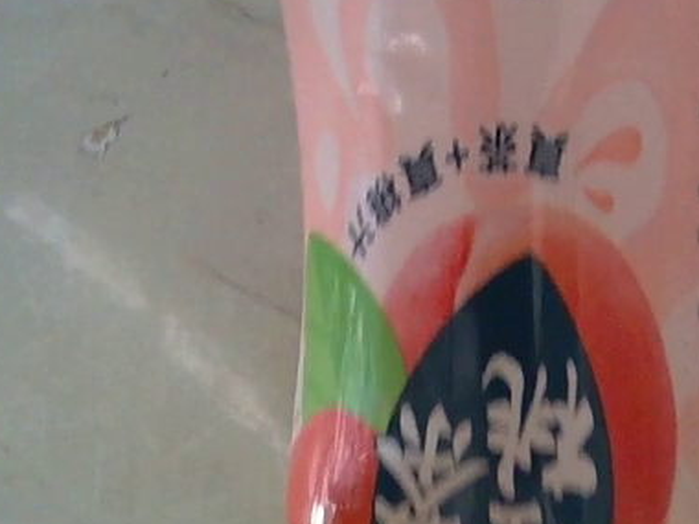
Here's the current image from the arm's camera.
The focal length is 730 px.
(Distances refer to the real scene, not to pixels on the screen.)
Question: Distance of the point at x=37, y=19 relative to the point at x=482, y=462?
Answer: 0.122 m

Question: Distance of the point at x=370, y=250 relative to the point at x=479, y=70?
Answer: 0.023 m

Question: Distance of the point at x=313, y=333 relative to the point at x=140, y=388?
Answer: 0.073 m

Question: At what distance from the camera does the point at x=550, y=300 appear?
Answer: 0.078 m

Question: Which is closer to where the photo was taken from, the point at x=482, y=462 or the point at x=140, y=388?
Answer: The point at x=482, y=462

